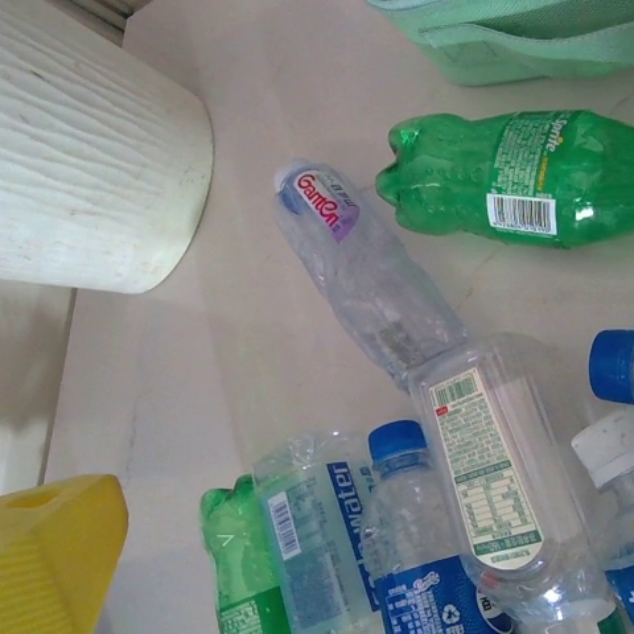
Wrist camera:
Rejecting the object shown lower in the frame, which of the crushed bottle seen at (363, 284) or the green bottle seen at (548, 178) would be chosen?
The green bottle.
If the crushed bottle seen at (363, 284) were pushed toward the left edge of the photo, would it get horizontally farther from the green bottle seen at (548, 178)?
Yes.
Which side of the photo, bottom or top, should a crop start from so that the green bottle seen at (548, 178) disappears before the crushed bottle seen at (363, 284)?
Top.
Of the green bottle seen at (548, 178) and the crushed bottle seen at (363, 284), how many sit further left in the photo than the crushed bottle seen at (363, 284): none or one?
None.
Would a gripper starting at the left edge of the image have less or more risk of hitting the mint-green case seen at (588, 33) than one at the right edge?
Less.
